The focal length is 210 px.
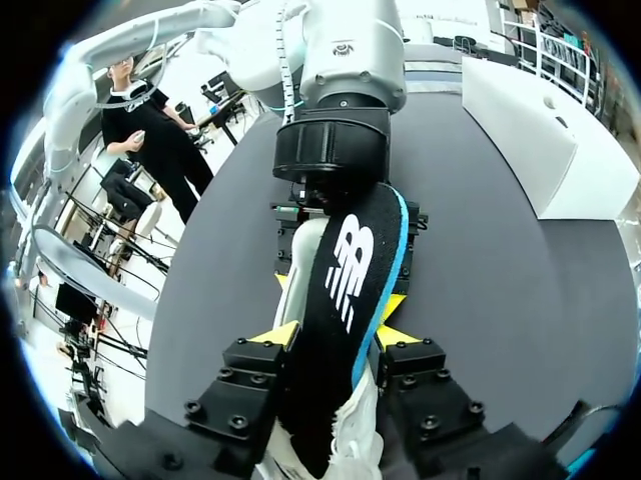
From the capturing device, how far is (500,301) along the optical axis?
171 mm

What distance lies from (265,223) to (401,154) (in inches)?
10.02

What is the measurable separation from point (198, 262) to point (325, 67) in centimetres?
36.5

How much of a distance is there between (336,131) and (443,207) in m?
0.212

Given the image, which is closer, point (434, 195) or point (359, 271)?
point (359, 271)

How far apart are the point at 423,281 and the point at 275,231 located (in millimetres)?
217

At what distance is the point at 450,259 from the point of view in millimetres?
214

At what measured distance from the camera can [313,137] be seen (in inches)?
3.71

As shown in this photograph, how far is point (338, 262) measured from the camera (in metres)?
0.113

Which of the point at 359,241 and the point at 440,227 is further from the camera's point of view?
the point at 440,227

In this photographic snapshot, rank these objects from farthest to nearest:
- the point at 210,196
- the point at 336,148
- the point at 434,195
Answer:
the point at 210,196, the point at 434,195, the point at 336,148

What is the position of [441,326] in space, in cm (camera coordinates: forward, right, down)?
(18.2, 10.6, 8.1)

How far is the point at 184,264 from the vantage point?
0.342 m

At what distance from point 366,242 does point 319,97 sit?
0.132m

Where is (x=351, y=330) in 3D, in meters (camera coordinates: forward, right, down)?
(0.095, 0.007, 0.040)

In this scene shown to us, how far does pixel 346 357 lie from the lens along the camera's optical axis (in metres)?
0.094

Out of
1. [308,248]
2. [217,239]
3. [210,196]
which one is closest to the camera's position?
[308,248]

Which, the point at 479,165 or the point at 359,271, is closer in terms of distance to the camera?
the point at 359,271

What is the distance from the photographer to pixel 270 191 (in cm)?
36.7

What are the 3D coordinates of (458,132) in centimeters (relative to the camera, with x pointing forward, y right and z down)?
(32.3, 24.5, -22.7)

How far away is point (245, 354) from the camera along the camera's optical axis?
0.073m

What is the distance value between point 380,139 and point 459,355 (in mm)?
201

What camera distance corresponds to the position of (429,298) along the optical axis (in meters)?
0.200
